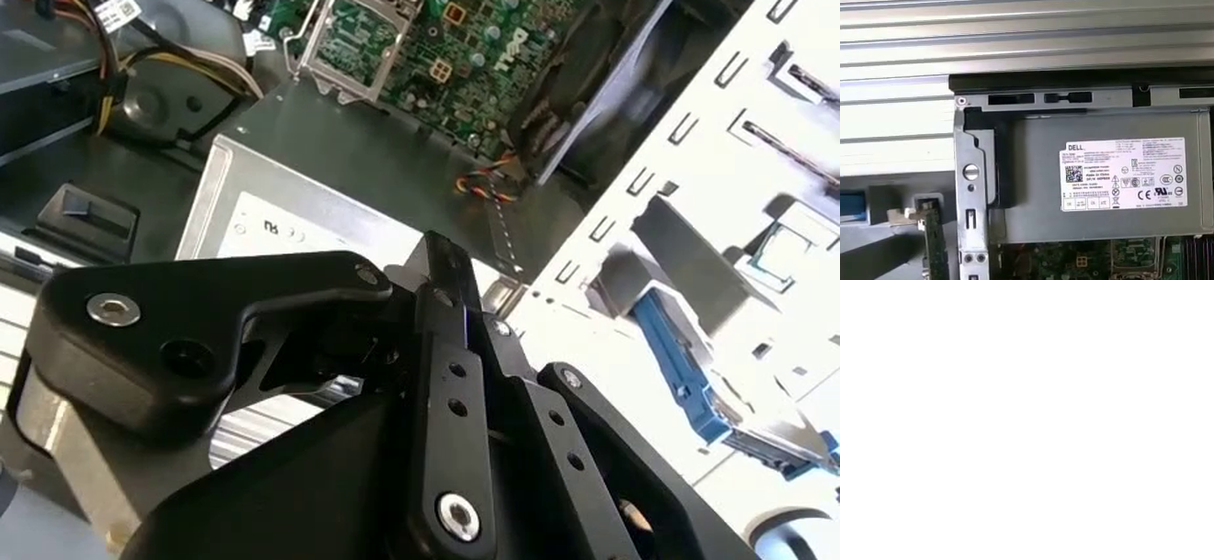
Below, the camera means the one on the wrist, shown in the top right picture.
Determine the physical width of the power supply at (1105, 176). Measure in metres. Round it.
0.08 metres

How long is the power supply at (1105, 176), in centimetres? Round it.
12 centimetres

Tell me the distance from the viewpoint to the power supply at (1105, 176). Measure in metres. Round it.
0.22 metres

